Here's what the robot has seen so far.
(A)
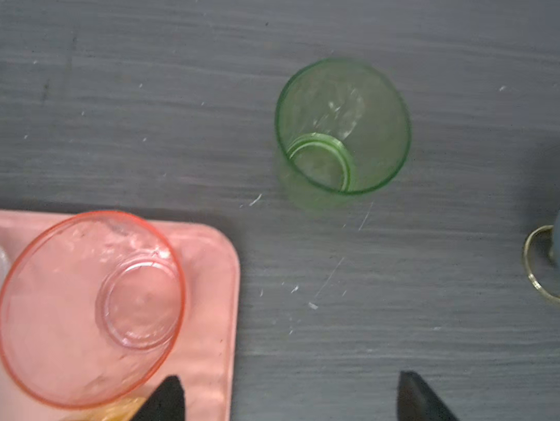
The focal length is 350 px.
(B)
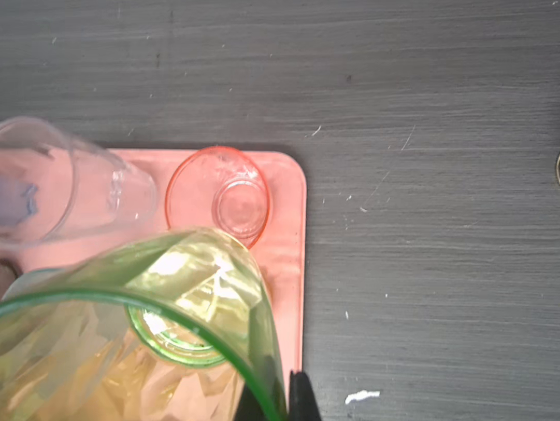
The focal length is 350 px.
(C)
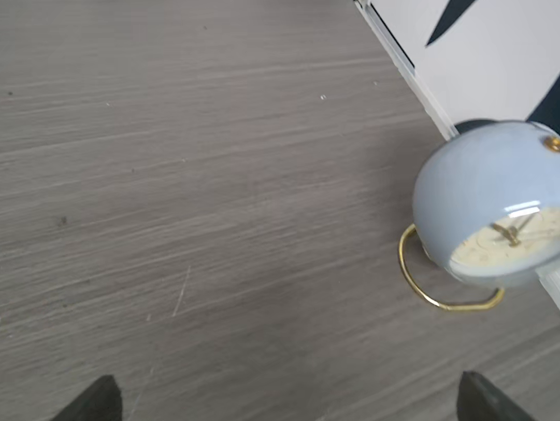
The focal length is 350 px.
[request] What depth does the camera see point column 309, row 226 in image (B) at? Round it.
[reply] around 0.35 meters
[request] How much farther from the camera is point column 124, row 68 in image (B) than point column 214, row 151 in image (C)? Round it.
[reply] 0.13 meters
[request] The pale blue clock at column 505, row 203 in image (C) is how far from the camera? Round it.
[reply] around 0.16 meters
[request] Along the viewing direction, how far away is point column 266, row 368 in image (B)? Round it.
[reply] around 0.08 meters
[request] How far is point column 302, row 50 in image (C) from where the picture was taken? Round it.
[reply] around 0.33 meters
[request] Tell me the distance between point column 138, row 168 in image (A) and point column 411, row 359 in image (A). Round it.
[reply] around 0.25 meters
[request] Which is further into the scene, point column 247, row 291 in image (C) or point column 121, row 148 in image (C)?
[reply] point column 121, row 148 in image (C)
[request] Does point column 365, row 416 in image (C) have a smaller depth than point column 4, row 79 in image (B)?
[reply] yes
